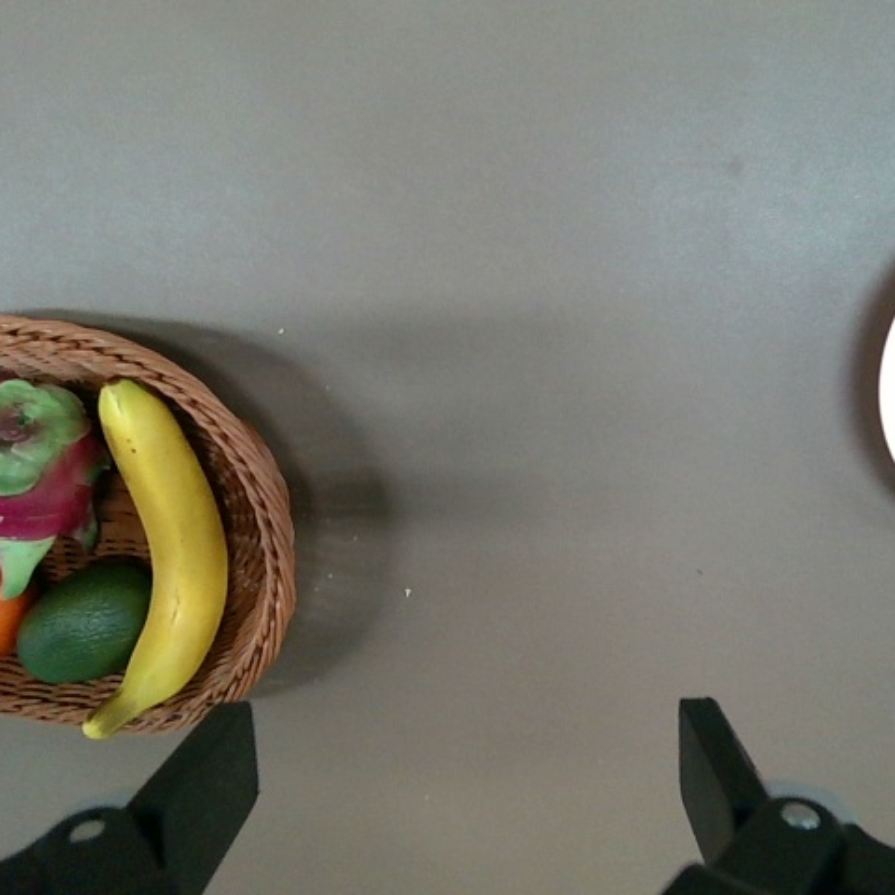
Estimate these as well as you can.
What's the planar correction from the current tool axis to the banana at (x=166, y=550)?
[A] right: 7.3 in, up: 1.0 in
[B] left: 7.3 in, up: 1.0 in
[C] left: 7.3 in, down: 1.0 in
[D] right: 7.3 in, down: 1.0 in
C

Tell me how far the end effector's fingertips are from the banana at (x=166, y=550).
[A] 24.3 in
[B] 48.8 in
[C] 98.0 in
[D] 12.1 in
D

